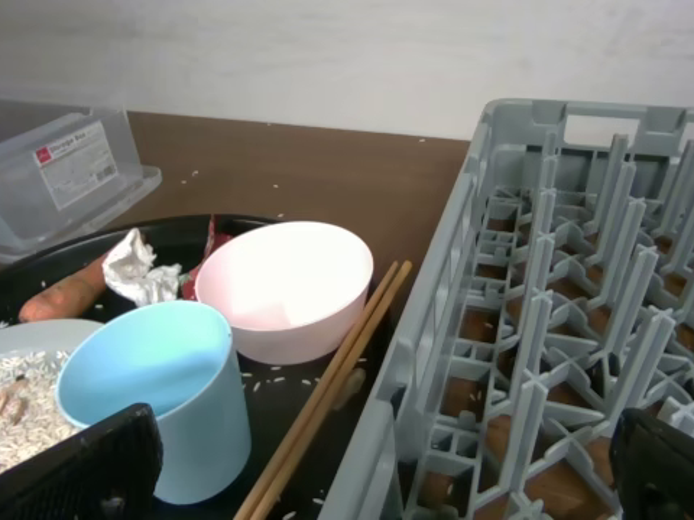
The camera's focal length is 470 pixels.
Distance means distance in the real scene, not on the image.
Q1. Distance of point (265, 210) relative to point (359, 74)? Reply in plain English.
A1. In the real scene, point (359, 74) and point (265, 210) are separated by 9.7 in, point to point.

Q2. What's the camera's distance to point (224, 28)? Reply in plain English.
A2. Relative to the camera, point (224, 28) sits at a depth of 25.8 in.

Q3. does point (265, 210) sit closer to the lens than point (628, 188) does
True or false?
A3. False.

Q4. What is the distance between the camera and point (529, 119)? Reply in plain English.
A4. Point (529, 119) appears at a camera distance of 16.6 in.

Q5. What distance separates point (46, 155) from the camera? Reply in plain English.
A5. The camera is separated from point (46, 155) by 17.5 in.

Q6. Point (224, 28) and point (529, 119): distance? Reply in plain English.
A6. Point (529, 119) lies at a distance from point (224, 28) of about 17.8 in.

